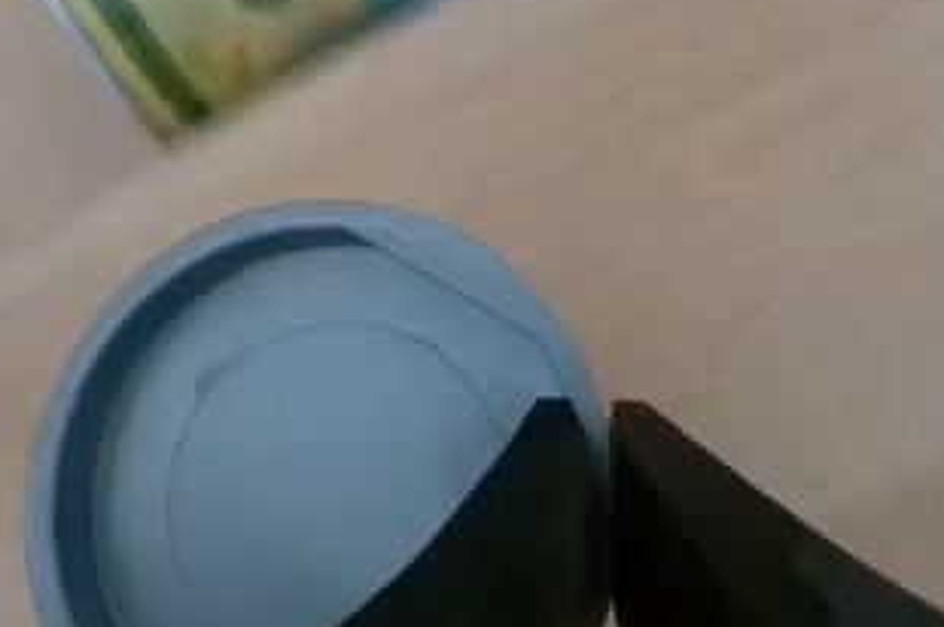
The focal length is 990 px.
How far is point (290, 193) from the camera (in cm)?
13.9
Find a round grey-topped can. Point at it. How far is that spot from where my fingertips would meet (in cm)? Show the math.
Where the fingertips would meet: pixel (587, 441), depth ≈ 11.0 cm
Round grey-topped can: pixel (309, 375), depth ≈ 10.8 cm
Ahead = object depth - fingertip depth = 10.8 - 11.0 = -0.2 cm
Right of the fingertips ≈ -3.0 cm
Down from the fingertips ≈ -0.7 cm
Total distance = sqrt(ahead^2 + right^2 + down^2) = sqrt((-0.2)^2 + (-3.0)^2 + (-0.7)^2) = 3.1 cm
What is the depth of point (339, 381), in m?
0.11
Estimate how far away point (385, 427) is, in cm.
10.6
